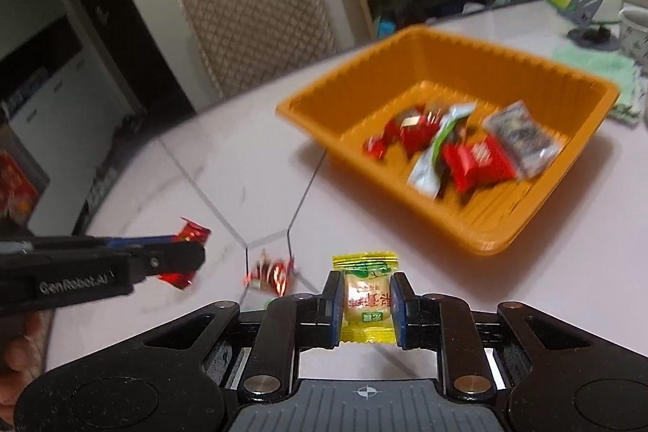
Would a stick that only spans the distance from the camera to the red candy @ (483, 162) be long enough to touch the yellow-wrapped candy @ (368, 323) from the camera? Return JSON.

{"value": "yes"}

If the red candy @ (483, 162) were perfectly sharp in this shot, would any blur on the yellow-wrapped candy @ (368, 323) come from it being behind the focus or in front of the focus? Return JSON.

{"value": "in front of the focus"}

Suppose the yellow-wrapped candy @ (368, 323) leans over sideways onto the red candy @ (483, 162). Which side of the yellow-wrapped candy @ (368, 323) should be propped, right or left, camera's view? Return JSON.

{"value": "right"}

